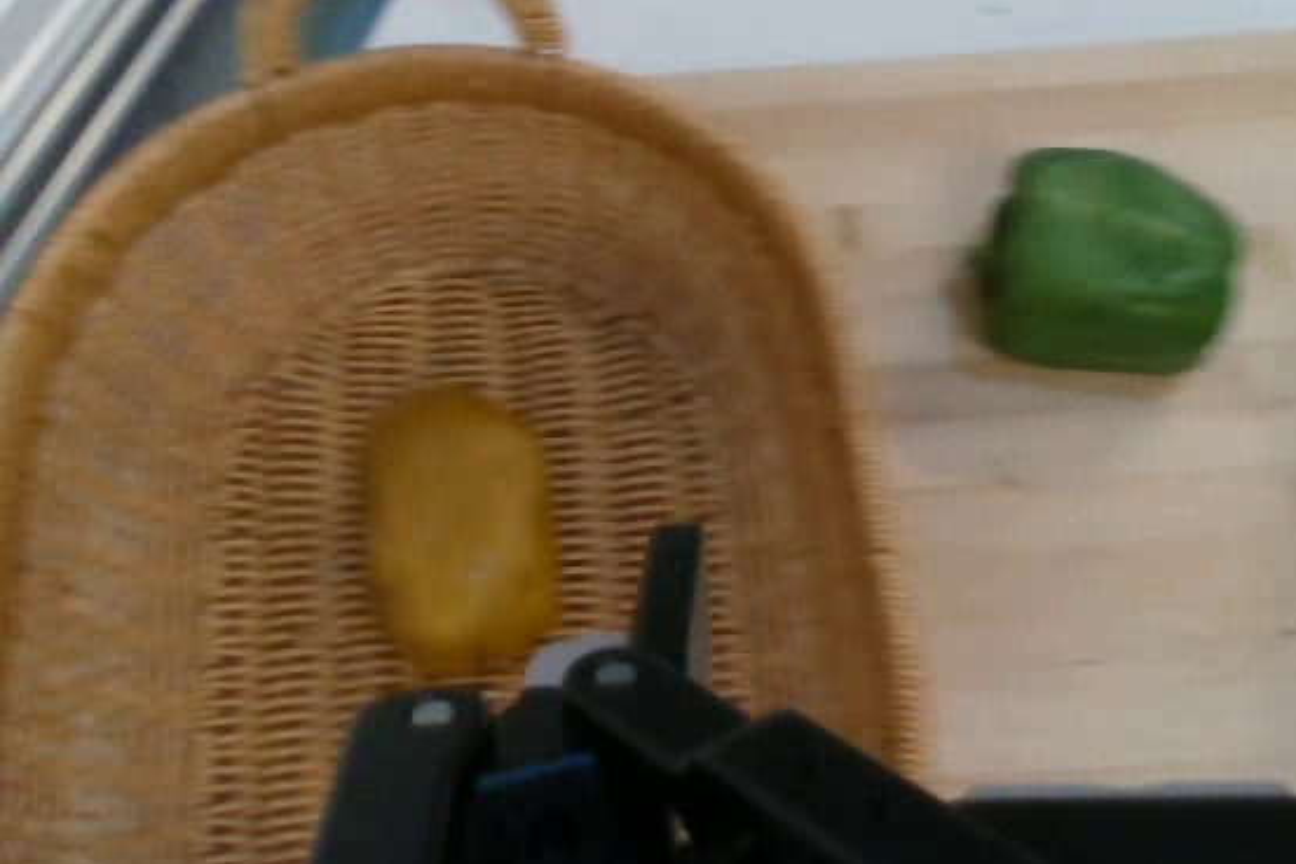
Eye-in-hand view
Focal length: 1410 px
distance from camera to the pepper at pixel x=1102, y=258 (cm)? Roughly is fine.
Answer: 46 centimetres
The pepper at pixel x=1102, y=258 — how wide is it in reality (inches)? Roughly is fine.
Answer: 3 inches
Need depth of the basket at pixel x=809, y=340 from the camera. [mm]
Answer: 446 millimetres
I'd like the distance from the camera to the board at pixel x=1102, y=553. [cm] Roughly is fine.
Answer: 48 centimetres
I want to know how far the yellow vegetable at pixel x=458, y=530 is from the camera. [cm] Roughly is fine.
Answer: 42 centimetres
